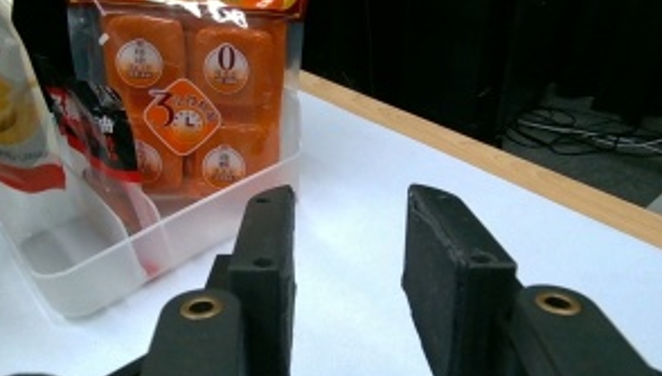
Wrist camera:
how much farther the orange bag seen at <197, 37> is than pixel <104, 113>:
7.3 cm.
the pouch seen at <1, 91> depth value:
26.9 cm.
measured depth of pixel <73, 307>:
31.5 cm.
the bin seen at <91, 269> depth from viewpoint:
30.3 cm.
